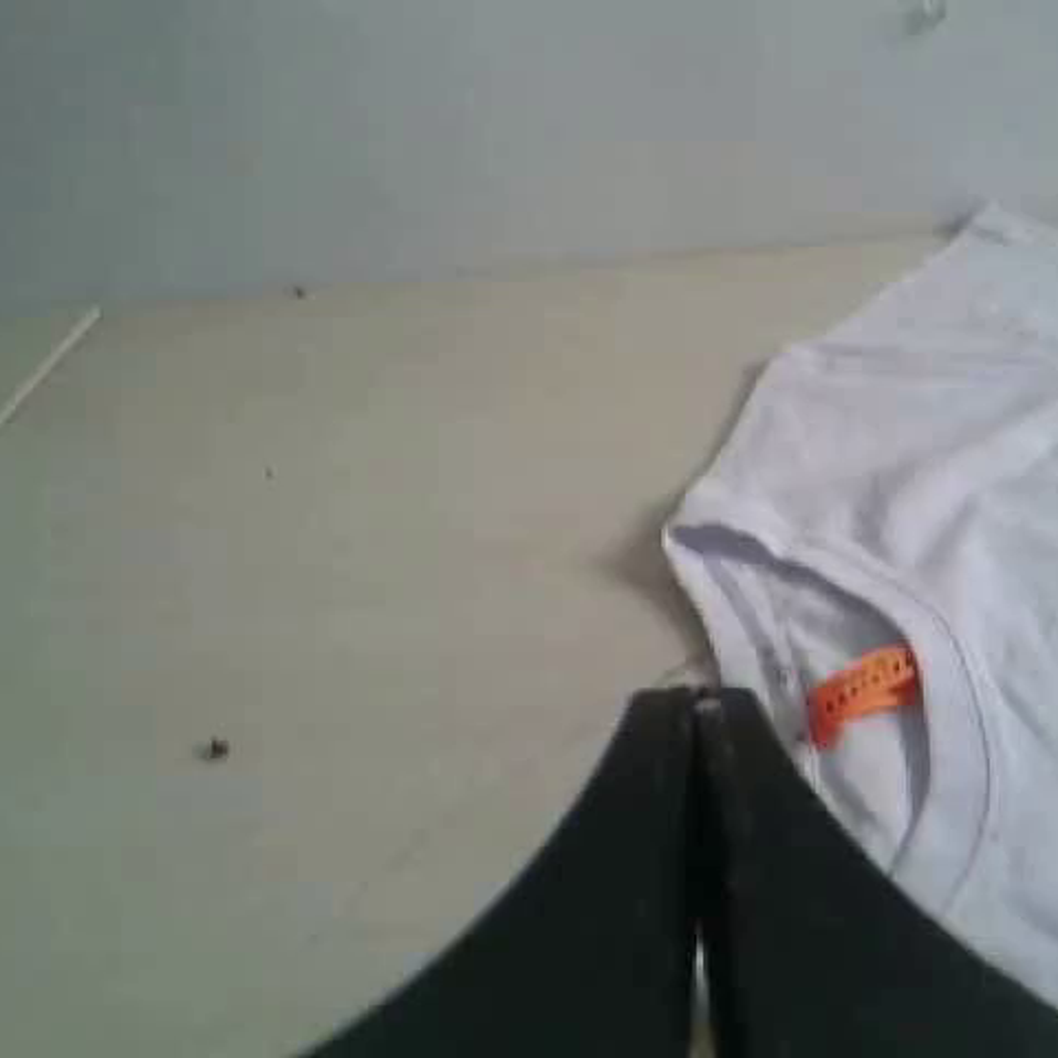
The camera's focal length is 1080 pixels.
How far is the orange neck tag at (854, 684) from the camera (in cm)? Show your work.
True span ≈ 1.7 cm
Edge pixels: (846, 668), (871, 715)
Span in pixels = sqrt((871 - 846)^2 + (715 - 668)^2) = 53 px
Distance from the camera = focal length * true span / span in pixels = 1080 * 1.7 / 53 = 34.6 cm
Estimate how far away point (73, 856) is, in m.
0.343
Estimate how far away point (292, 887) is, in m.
0.325
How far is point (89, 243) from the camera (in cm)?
66.6
